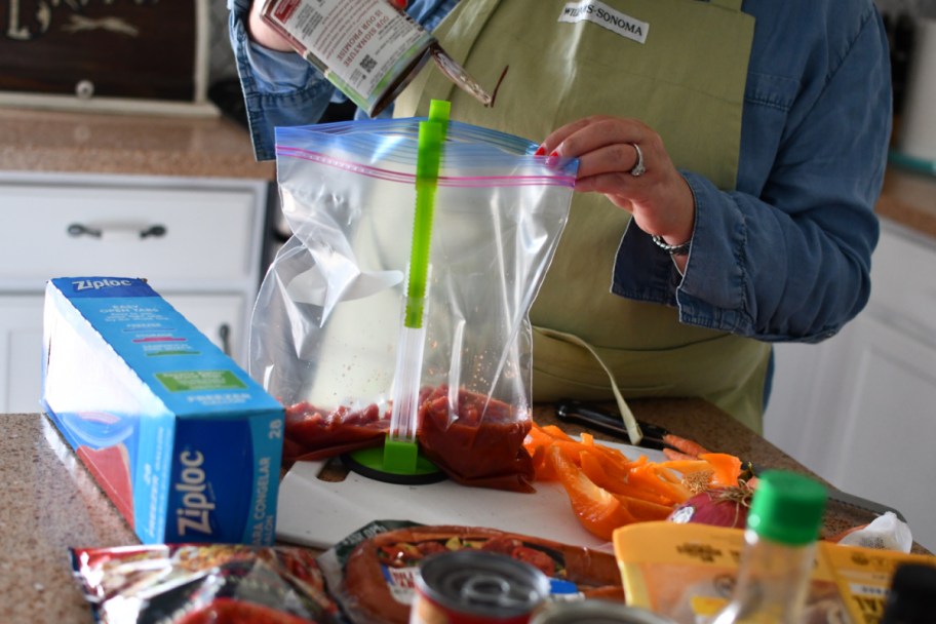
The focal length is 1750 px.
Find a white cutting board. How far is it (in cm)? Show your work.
Position in the image: (424, 506)
Edges: (279, 506), (661, 460)
Apparent span = √((661 - 279)² + (506 - 460)²) = 385 px
Actual span ≈ 31.2 cm
Depth = focal length · actual span / apparent span = 1750 · 31.2 / 385 = 141.8 cm
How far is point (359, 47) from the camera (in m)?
1.45
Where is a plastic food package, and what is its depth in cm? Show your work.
Position in the image: (366, 290)
Edges: (416, 118), (422, 451)
Apparent span = √((422 - 416)² + (451 - 118)²) = 333 px
Actual span ≈ 27.8 cm
Depth = focal length · actual span / apparent span = 1750 · 27.8 / 333 = 146.1 cm
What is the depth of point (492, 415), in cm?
147.9
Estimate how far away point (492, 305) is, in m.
1.47
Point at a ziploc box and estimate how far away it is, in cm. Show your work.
Position in the image: (159, 415)
Edges: (50, 281), (266, 544)
Apparent span = √((266 - 50)² + (544 - 281)²) = 340 px
Actual span ≈ 25.2 cm
Depth = focal length · actual span / apparent span = 1750 · 25.2 / 340 = 129.7 cm
